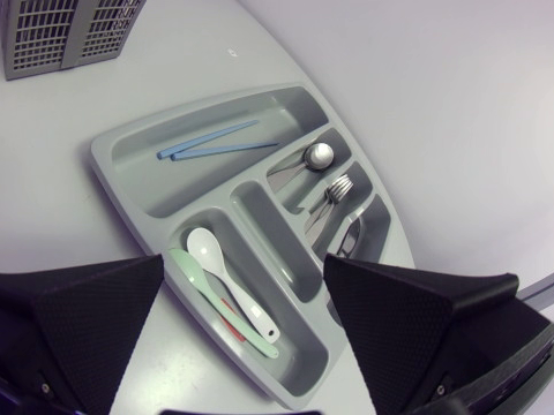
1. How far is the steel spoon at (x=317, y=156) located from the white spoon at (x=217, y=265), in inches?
Estimated: 9.8 inches.
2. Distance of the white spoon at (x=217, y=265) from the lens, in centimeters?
About 22.0 centimeters.
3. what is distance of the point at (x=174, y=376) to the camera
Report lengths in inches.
Its depth is about 6.2 inches.
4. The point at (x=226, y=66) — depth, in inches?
Close to 14.9 inches.
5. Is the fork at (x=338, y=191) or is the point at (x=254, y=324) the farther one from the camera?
Probably the fork at (x=338, y=191).
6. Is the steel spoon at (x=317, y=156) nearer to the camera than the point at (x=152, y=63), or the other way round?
I'd say the point at (x=152, y=63).
